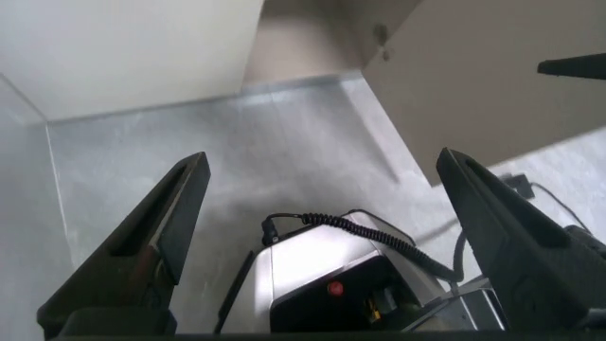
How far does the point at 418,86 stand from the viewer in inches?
30.03

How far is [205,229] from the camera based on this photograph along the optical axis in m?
0.764

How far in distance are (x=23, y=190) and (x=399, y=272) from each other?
0.694 m

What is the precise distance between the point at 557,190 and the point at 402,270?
99.6cm

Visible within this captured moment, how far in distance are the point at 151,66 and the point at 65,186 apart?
0.325 metres

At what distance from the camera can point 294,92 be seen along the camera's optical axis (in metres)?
0.942

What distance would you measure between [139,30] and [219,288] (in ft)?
1.891

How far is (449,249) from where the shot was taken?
3.344 feet

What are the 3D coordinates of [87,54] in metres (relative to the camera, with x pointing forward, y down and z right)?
(0.561, -0.218, -0.394)

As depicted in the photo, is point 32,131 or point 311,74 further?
point 311,74

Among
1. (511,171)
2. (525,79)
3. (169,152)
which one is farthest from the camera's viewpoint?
(511,171)

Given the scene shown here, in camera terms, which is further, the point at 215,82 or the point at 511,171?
the point at 511,171

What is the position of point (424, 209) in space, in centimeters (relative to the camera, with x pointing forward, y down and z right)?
(101.1, 12.0, 40.4)

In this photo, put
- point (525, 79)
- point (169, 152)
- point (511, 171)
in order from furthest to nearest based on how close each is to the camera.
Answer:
1. point (511, 171)
2. point (169, 152)
3. point (525, 79)

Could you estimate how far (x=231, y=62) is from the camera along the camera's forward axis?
29.12 inches

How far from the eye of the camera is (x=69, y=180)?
0.681 m

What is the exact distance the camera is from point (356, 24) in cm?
88.5

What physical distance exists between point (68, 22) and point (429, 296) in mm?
811

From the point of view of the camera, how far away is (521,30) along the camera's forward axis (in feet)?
1.740

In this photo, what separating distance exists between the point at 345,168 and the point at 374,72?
29.0cm

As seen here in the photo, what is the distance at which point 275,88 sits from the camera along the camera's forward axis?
36.20 inches

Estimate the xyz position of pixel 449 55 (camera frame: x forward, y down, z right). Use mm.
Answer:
(664, -256, 320)

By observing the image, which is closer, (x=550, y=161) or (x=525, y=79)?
(x=525, y=79)
